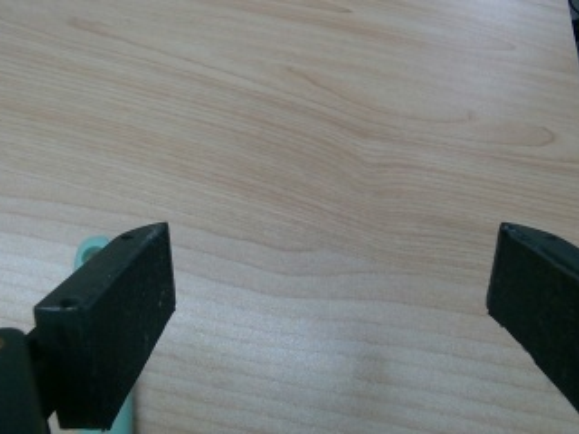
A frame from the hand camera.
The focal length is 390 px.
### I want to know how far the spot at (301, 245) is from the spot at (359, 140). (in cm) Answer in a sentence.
The distance separating the spot at (301, 245) and the spot at (359, 140) is roughly 6.1cm.

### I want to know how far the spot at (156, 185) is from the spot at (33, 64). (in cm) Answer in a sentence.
The distance separating the spot at (156, 185) and the spot at (33, 64) is roughly 9.3cm.

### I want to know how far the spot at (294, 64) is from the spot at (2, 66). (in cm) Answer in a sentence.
The distance separating the spot at (294, 64) and the spot at (2, 66) is roughly 14.0cm.

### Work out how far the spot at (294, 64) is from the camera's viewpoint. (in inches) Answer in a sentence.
From the viewpoint of this photo, the spot at (294, 64) is 8.1in away.

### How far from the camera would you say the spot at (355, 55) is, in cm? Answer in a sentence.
The spot at (355, 55) sits 21.2cm from the camera.

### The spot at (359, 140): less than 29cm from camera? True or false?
True

